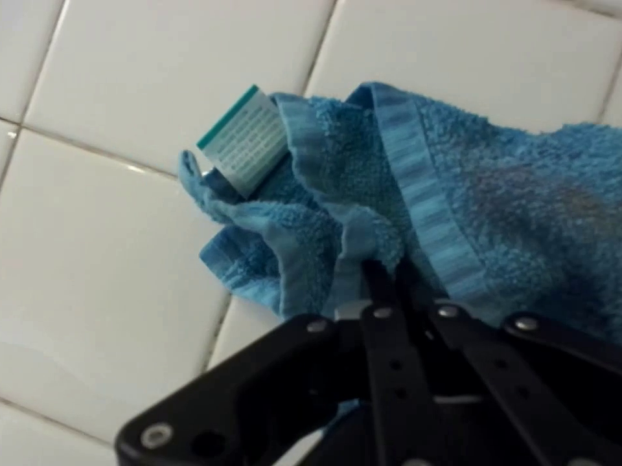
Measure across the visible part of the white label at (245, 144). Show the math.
Physical span ~ 3.0 cm
Opposite edges: (220, 172), (278, 111)
Span in pixels = sqrt((278 - 220)**2 + (172 - 111)**2) = 84 px
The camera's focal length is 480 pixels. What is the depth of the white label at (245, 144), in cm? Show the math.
Depth = focal length * physical span / span in pixels = 480 * 3.0 / 84 = 17.1 cm
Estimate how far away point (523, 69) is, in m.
0.180
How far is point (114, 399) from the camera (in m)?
0.195
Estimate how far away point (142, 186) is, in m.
0.197
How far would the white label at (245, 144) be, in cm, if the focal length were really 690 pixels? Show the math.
Depth = focal length * physical span / span in pixels = 690 * 3.0 / 84 = 24.6 cm
